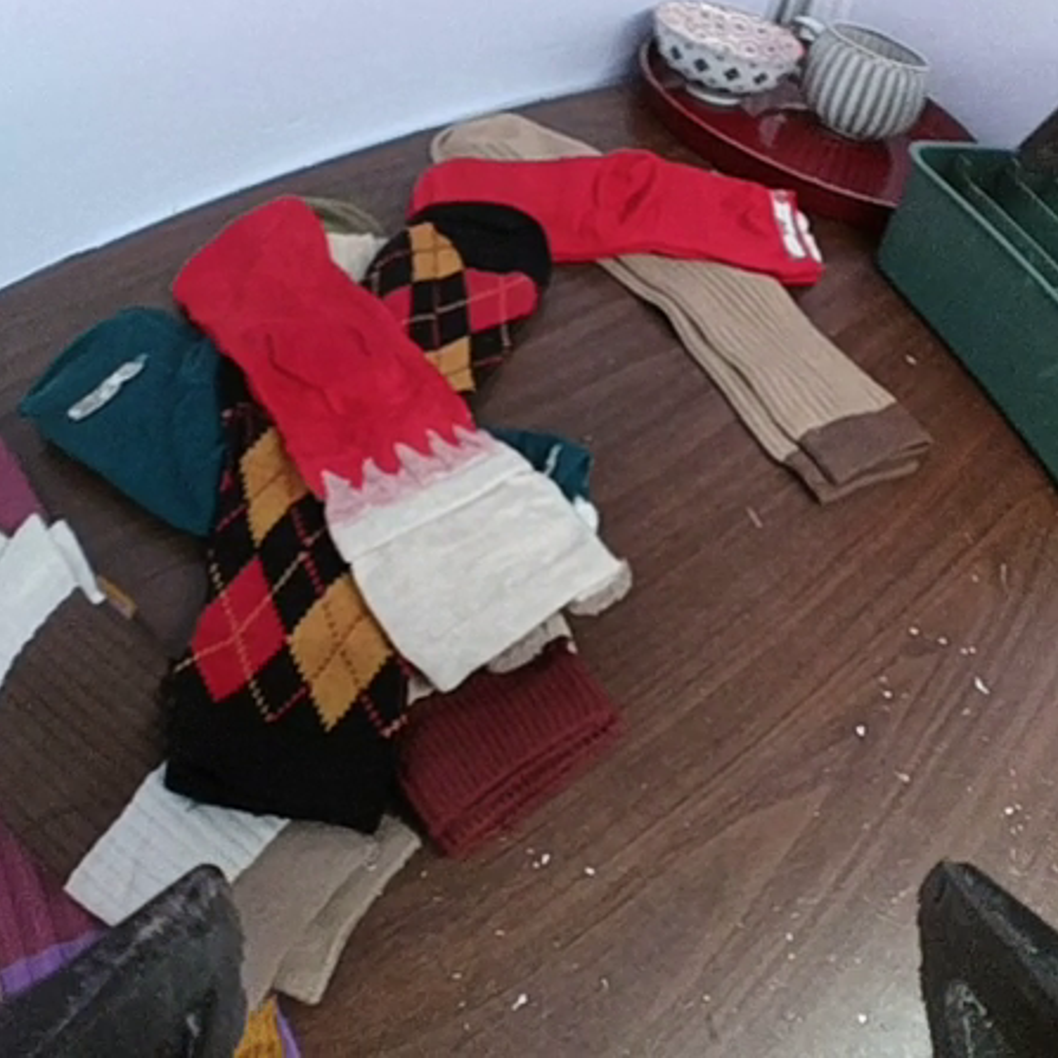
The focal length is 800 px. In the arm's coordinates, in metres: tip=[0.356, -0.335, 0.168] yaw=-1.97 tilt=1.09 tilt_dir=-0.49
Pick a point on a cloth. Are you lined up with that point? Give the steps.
Cloth: pixel (434, 502)
Going straight down, the gripper lands at: (499, 982)
Error right in the image: about -0.033 m
Error up in the image: about 0.150 m
Image right, in the arm's axes = (cos(yaw), sin(yaw)) = (cos(-1.97), sin(-1.97)) = (-0.389, -0.921)
Image up, in the arm's axes = (-sin(yaw), cos(yaw)) = (0.921, -0.389)
Move = error right * image right + error up * image up = -0.033 * (-0.389, -0.921) + 0.150 * (0.921, -0.389) = (0.151, -0.028) m
Goal = tip + move = (0.356, -0.335) + (0.151, -0.028) = (0.507, -0.363) m
Length of the move = sqrt(0.151^2 + (-0.028)^2) = 0.154 m
Lined up (within 0.02 m)? 0.154 >= 0.02, so no
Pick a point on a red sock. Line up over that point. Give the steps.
Red sock: pixel (616, 204)
Going straight down, the gripper lands at: (499, 982)
Error right in the image: about 0.038 m
Error up in the image: about 0.369 m
Image right, in the arm's axes = (cos(yaw), sin(yaw)) = (cos(-1.97), sin(-1.97)) = (-0.389, -0.921)
Image up, in the arm's axes = (-sin(yaw), cos(yaw)) = (0.921, -0.389)
Move = error right * image right + error up * image up = 0.038 * (-0.389, -0.921) + 0.369 * (0.921, -0.389) = (0.325, -0.179) m
Goal = tip + move = (0.356, -0.335) + (0.325, -0.179) = (0.681, -0.514) m
Length of the move = sqrt(0.325^2 + (-0.179)^2) = 0.371 m
Lined up already (within 0.02 m)? 0.371 >= 0.02, so no
